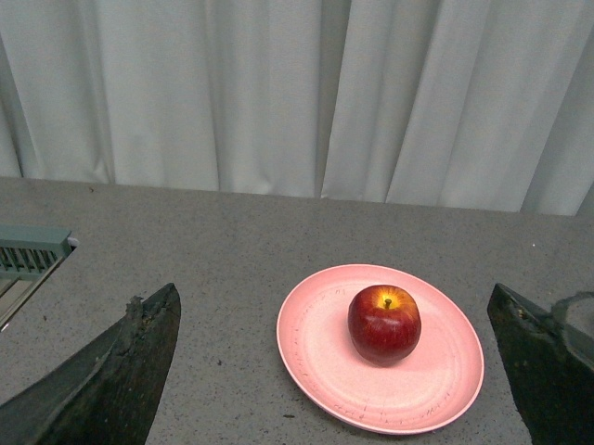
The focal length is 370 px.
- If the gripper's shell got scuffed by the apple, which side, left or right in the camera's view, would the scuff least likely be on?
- left
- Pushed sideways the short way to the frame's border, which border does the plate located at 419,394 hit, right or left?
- right
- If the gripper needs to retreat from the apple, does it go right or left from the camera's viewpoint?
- left
